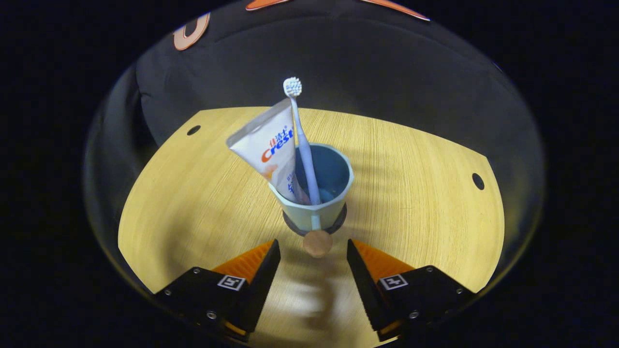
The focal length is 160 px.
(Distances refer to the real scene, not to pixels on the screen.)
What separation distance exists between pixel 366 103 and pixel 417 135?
0.214 meters

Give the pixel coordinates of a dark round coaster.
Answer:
(338, 222)

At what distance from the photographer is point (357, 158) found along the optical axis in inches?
13.80

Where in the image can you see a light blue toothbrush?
(302,140)

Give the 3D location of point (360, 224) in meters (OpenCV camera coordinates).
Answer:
(0.090, 0.093, 0.260)

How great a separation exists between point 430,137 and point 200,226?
667 millimetres

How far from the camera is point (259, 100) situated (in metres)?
0.373

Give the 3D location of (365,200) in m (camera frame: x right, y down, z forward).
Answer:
(0.107, 0.048, 0.287)

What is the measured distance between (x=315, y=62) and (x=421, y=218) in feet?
1.382

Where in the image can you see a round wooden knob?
[317, 243]

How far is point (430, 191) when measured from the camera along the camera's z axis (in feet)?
0.940

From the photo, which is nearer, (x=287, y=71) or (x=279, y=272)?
(x=279, y=272)

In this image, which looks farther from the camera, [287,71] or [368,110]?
[368,110]

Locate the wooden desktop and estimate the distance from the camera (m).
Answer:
(193, 203), 0.293 m

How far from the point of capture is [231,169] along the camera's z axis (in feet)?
1.148

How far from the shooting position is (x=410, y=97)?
0.232 metres

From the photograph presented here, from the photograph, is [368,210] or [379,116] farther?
[379,116]

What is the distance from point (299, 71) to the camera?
258 millimetres

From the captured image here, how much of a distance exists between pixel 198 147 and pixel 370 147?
534mm

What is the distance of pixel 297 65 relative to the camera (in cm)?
24.2

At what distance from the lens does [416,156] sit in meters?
0.346

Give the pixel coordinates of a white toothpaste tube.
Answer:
(271, 147)
